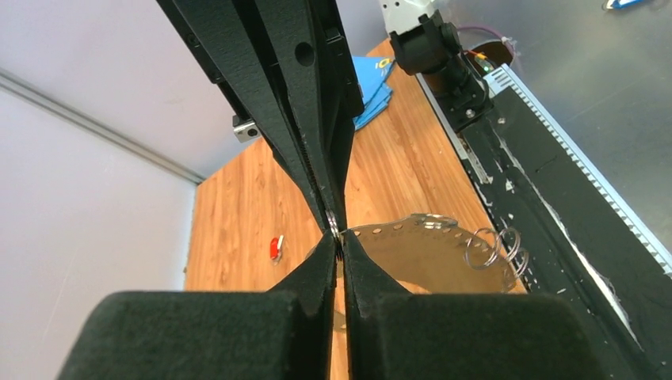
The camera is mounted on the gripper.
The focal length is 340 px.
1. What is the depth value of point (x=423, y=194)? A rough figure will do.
53 centimetres
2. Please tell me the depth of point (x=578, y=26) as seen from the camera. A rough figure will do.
49 centimetres
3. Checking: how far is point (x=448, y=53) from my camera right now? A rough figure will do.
49 centimetres
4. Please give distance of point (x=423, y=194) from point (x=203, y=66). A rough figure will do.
42 centimetres
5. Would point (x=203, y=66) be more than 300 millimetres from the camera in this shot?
no
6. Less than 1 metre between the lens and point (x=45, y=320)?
yes
